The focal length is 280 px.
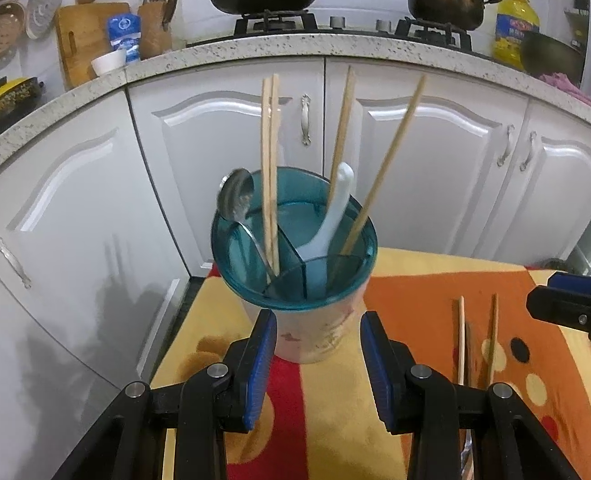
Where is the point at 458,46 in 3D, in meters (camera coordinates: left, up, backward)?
(-0.459, 0.581, -0.572)

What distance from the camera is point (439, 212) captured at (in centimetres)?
62.6

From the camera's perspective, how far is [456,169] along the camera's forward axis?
538 millimetres

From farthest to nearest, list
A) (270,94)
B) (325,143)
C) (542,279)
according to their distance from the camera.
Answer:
(325,143) > (542,279) > (270,94)

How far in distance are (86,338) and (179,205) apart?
1.401 feet

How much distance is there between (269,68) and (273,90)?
32.4 cm

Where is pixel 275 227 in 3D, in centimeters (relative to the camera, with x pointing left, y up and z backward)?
(1.7, 1.1, -23.9)

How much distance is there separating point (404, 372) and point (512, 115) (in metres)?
0.628

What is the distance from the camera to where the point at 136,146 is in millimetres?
584

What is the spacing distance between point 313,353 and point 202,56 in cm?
52.8

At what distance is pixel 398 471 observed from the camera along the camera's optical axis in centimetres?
16.0

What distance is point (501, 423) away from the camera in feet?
0.152

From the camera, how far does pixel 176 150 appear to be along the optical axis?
1.989 ft

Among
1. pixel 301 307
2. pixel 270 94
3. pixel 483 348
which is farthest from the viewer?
pixel 483 348

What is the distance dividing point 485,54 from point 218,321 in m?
1.192

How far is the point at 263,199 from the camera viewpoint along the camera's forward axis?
23.0 centimetres

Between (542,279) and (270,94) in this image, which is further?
(542,279)

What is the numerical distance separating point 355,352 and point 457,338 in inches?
4.51

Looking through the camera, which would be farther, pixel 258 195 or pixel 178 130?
pixel 178 130

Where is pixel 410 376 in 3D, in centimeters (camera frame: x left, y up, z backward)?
(-3.4, -4.1, -7.2)

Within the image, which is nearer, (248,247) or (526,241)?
(248,247)

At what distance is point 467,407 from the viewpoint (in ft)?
0.196

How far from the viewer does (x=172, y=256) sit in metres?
0.818
